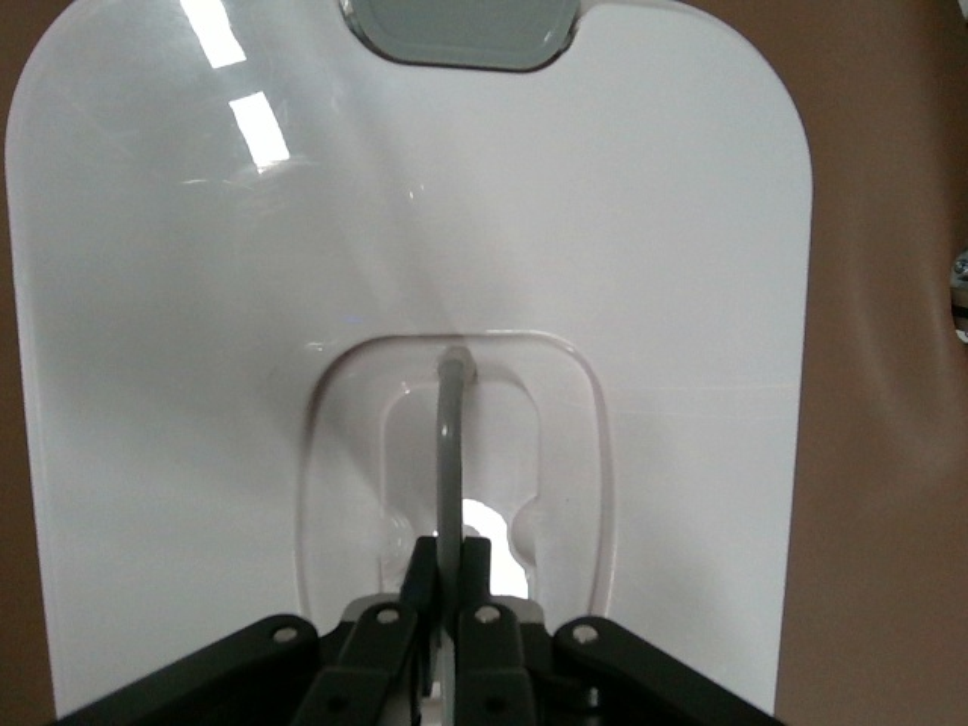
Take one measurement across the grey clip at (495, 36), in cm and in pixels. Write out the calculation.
Actual size ≈ 5.8 cm
Edge pixels: (357, 36), (572, 36)
Size in pixels = 572 − 357 = 215 px
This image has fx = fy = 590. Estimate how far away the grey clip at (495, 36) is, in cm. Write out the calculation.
Distance from the camera = focal length × actual size ÷ size in pixels = 590 × 5.8 ÷ 215 = 15.9 cm
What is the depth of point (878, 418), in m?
0.503
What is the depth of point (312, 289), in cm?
16.7
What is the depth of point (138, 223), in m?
0.157
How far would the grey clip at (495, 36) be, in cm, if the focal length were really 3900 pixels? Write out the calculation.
Distance from the camera = focal length × actual size ÷ size in pixels = 3900 × 5.8 ÷ 215 = 105.2 cm
